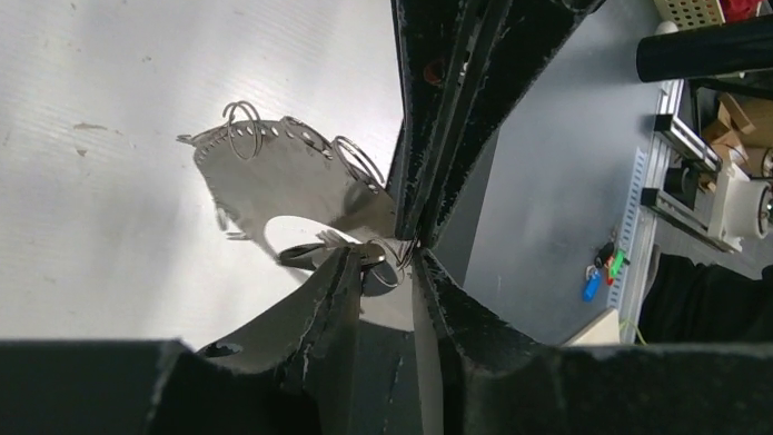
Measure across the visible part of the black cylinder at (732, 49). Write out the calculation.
Physical span ≈ 6.6 cm
Opposite edges: (728, 23), (736, 71)
Apparent span = sqrt((736 - 728)^2 + (71 - 23)^2) = 49 px
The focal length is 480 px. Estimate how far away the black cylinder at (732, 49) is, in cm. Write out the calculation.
Distance from the camera = focal length * physical span / apparent span = 480 * 6.6 / 49 = 64.7 cm
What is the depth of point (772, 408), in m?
0.031
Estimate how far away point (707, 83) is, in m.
2.833
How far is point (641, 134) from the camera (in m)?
0.754
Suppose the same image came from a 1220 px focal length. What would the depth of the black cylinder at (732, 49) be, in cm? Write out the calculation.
Distance from the camera = focal length * physical span / apparent span = 1220 * 6.6 / 49 = 164.3 cm
